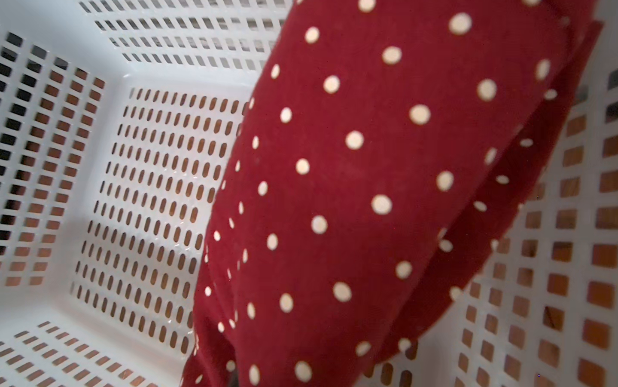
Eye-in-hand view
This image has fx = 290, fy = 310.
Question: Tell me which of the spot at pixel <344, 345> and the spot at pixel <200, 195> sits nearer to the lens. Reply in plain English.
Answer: That would be the spot at pixel <344, 345>.

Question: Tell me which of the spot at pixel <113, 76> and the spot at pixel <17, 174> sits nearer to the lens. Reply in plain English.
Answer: That would be the spot at pixel <17, 174>.

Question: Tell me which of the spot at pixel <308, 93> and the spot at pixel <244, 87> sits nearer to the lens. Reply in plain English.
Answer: That would be the spot at pixel <308, 93>.

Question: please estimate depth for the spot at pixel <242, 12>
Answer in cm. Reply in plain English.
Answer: It's 16.7 centimeters away.

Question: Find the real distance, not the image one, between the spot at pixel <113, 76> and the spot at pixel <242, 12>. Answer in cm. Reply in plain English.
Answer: About 15.0 centimeters apart.

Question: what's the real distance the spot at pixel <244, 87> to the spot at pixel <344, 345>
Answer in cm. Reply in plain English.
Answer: Somewhere around 19.7 centimeters.

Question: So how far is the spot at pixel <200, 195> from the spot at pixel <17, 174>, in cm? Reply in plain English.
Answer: Roughly 13.7 centimeters.

